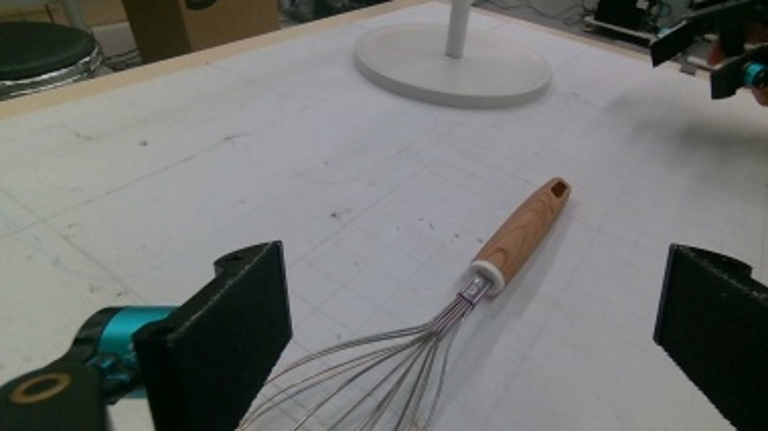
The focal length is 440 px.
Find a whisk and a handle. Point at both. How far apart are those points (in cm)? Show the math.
Whisk: at (359, 389), depth ≈ 18.3 cm
Handle: at (499, 260), depth ≈ 22.1 cm
Gap across the image ≈ 8.3 cm
Depth gap = 22.1 - 18.3 = 3.8 cm
Total distance = √(gap across the image² + depth gap²) = √(8.3² + 3.8²) = 9.1 cm
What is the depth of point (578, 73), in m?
0.506
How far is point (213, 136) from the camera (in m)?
0.318
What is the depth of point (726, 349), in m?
0.078
